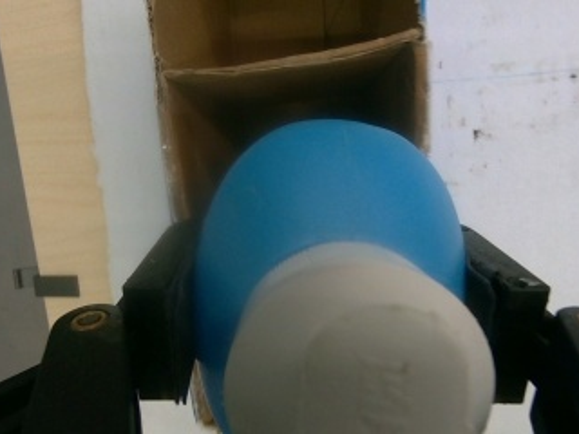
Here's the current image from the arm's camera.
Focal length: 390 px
the depth at the cardboard box at (290, 64) (centimetres)? Answer in a sentence.
Seen from the camera, the cardboard box at (290, 64) lies at a depth of 14.4 centimeters.
